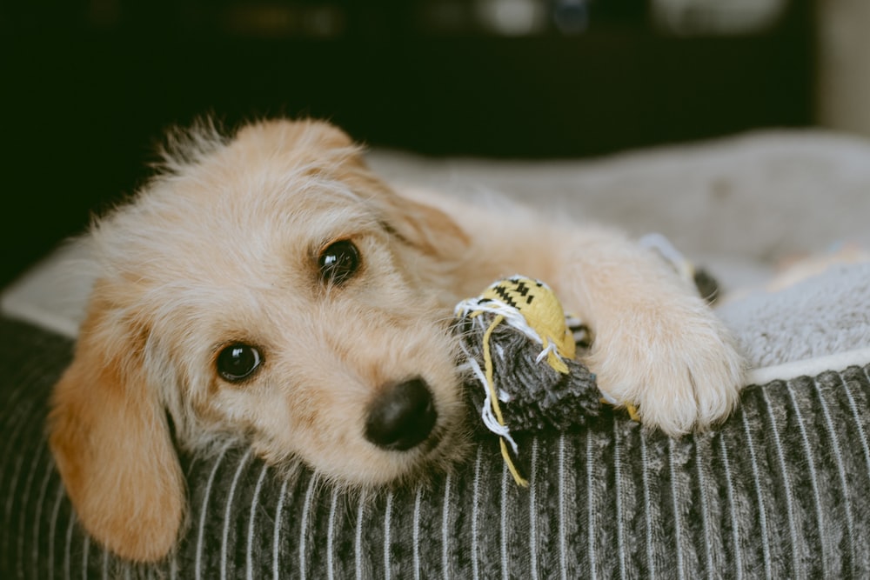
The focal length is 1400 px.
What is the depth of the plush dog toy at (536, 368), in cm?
47.4
